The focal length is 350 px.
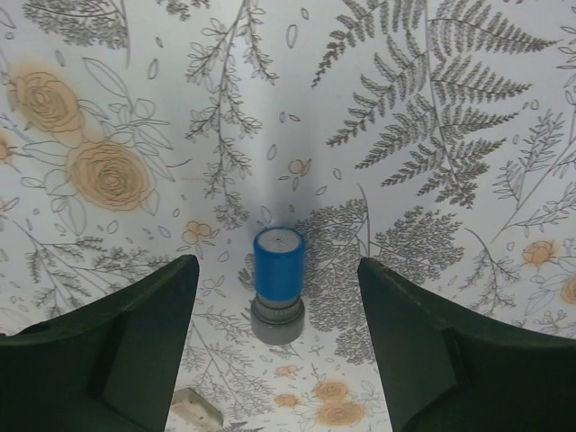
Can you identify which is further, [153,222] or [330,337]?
[330,337]

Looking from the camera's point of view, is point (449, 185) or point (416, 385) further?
point (449, 185)

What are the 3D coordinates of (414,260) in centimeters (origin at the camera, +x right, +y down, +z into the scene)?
(8.1, 2.5, 21.3)

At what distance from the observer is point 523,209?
0.194 meters

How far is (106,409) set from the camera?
0.238 ft

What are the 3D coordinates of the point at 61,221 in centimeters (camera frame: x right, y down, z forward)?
(-11.8, 0.1, 18.9)

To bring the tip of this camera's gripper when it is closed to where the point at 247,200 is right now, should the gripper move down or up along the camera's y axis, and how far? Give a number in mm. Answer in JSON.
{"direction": "up", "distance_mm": 28}

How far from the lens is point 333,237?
201 millimetres

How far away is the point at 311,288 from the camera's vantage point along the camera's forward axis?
224 mm

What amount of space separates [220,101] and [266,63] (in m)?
0.026

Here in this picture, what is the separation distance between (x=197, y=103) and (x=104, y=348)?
11.5cm

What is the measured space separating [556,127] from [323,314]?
0.545 feet

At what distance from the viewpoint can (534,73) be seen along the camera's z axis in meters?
0.153

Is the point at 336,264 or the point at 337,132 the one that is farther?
the point at 336,264

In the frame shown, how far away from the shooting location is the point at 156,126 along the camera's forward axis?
0.528 feet

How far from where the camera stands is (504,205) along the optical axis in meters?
0.193

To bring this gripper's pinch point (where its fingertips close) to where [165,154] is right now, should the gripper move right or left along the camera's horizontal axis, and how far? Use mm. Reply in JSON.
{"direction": "left", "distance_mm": 54}

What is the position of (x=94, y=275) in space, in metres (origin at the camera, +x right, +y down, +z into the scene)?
(-0.113, 0.034, 0.212)

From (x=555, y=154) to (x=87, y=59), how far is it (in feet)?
0.732

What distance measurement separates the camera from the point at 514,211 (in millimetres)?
195

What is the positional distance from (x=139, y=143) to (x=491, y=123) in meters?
0.167

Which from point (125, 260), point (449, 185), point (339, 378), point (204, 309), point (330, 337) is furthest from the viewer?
point (339, 378)

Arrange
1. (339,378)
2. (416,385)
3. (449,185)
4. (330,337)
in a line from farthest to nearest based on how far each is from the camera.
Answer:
(339,378) → (330,337) → (449,185) → (416,385)

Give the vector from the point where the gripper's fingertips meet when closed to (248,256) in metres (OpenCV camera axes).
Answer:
(-0.017, 0.004, 0.058)

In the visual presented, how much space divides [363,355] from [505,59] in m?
0.210

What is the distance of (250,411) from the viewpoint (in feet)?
1.014

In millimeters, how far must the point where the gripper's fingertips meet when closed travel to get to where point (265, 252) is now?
27
